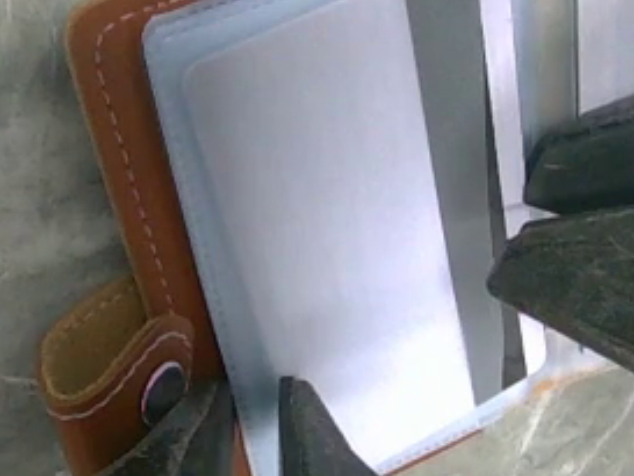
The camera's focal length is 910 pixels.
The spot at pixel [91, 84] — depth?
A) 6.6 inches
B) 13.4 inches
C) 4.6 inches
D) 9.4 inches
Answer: C)
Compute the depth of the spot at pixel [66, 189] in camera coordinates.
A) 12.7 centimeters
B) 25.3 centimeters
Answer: A)
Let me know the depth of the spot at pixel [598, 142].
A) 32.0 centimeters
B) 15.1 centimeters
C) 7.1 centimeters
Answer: B)
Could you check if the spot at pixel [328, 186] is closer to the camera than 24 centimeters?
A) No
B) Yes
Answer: B)
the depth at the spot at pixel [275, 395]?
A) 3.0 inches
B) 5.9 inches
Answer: B)
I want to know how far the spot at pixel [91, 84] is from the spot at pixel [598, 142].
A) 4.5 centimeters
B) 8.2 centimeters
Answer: B)
